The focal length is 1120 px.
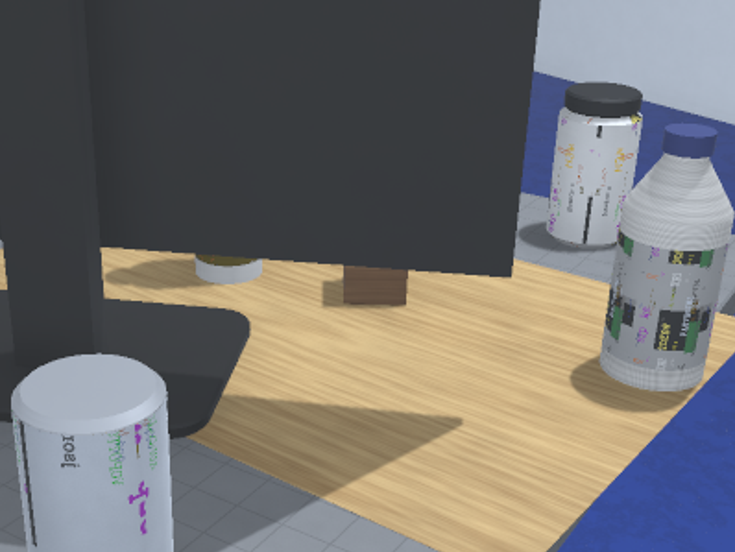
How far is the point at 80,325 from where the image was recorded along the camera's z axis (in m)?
0.69

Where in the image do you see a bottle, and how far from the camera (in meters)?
(669, 266), 0.703 meters

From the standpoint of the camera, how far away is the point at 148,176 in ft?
2.21

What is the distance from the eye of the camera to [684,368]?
73.2 cm

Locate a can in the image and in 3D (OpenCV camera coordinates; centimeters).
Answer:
(96, 501), at (-11.2, 9.3, 44.9)

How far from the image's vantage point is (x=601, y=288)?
0.88 metres

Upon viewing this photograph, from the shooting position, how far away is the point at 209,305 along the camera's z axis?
82.7 centimetres

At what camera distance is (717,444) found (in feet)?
7.30

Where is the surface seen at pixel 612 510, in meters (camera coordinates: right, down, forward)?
(0.425, 0.412, 2.002)

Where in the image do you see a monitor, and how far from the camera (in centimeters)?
(104, 19), 63.8 centimeters

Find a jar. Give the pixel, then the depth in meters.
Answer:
(593, 163), 0.925 meters

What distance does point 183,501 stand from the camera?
0.60 metres

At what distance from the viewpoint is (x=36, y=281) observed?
26.79 inches

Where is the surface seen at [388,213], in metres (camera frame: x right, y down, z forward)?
(0.012, -0.037, 0.665)
